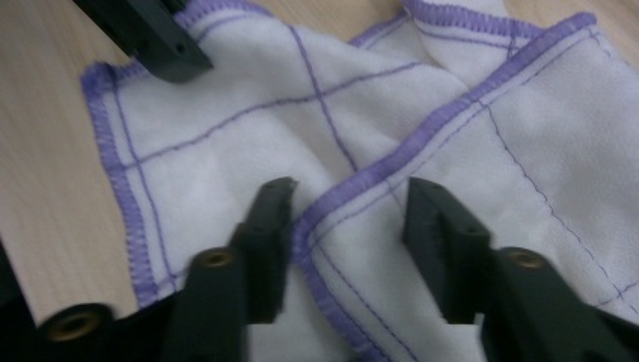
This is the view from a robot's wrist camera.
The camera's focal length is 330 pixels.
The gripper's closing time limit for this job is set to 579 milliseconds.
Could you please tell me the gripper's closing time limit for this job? The gripper's closing time limit is 579 milliseconds.
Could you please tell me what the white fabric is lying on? A light wood-look surface.
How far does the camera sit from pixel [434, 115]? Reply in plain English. From the viewpoint of this photo, pixel [434, 115] is 0.119 m away.
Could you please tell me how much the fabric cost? Sorry, I can't tell from the photo.
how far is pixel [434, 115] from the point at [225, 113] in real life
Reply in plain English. The segment joining the point at [225, 113] and pixel [434, 115] has a length of 0.074 m.
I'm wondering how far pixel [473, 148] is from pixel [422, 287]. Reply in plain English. The actual distance between pixel [422, 287] and pixel [473, 148] is close to 0.054 m.
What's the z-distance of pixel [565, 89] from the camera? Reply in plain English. Measured from the camera, pixel [565, 89] is 0.135 m away.
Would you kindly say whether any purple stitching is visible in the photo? Yes, there is.
